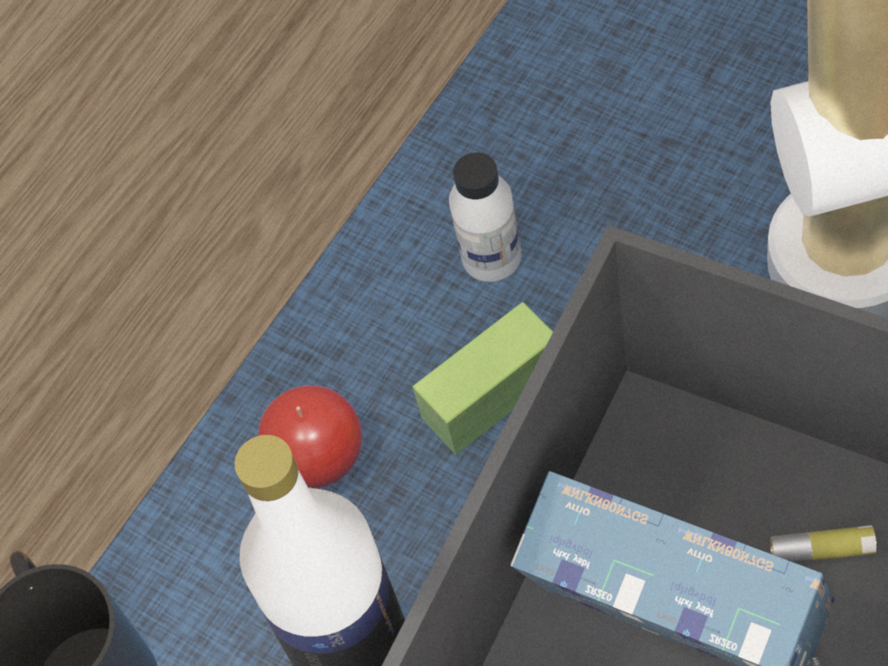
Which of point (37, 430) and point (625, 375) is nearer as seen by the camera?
point (625, 375)

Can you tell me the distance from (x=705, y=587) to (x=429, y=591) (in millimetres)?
164

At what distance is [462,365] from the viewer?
127.5cm

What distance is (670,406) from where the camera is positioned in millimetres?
1292

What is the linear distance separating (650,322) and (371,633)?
283mm

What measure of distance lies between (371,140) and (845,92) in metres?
1.454

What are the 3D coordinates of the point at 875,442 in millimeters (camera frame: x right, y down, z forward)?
(281, 72, 1234)

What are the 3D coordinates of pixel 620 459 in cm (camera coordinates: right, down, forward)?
(11.9, 8.6, 127.7)

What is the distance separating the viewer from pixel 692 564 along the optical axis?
1.107 meters

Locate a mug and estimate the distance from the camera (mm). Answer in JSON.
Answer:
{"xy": [64, 620], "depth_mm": 1240}

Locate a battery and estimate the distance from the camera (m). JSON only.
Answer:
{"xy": [824, 544], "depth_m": 1.210}

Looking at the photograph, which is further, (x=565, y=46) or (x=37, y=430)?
(x=37, y=430)

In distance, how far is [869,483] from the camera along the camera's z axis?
1246mm

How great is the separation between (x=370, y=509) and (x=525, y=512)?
0.142 meters

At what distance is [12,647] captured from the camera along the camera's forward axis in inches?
47.45

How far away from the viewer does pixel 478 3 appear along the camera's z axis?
2636 mm

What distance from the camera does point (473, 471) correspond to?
1290 mm

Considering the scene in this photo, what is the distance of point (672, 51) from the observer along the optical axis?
1.445 metres

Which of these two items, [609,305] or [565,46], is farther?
[565,46]
